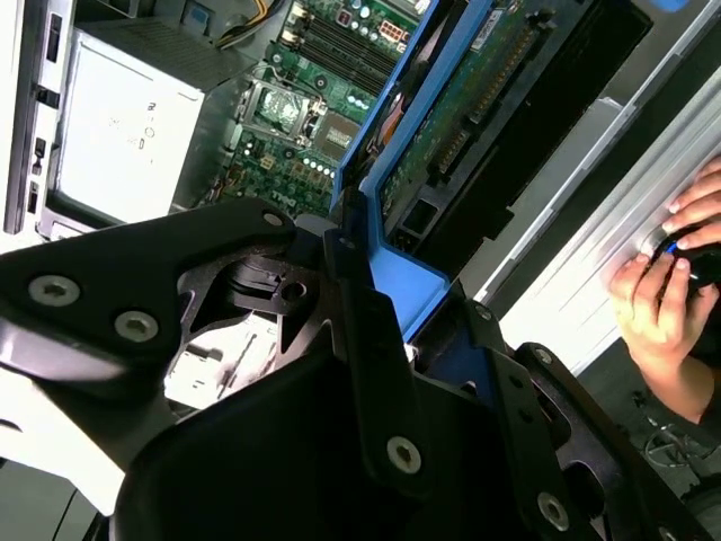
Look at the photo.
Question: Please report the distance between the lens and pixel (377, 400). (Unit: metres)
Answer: 0.073 m

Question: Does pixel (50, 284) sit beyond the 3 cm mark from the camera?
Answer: yes

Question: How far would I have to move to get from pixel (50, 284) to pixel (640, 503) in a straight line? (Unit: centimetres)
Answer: 11.2 cm

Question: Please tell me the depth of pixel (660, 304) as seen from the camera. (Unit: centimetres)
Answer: 48.1 cm

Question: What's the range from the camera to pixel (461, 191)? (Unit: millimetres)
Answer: 125 mm

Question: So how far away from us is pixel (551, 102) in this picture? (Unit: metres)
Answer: 0.110 m

